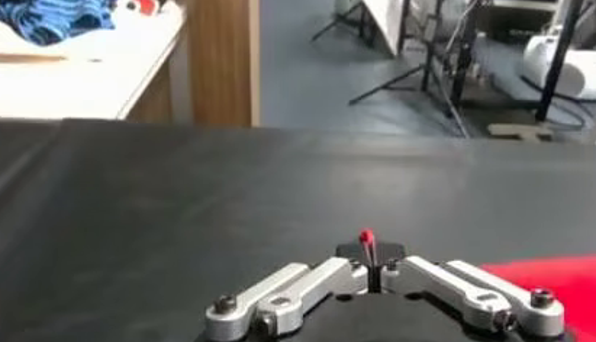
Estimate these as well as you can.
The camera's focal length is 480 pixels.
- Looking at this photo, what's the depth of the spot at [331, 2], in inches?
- Approx. 160.3 inches
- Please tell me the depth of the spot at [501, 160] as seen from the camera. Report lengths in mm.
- Approx. 458 millimetres
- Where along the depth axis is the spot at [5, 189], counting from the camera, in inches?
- Approx. 15.5 inches
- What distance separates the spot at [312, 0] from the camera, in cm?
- Approx. 402.9 centimetres
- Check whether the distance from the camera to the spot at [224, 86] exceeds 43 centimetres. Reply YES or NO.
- YES
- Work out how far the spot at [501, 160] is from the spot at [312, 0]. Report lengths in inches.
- Approx. 151.9 inches
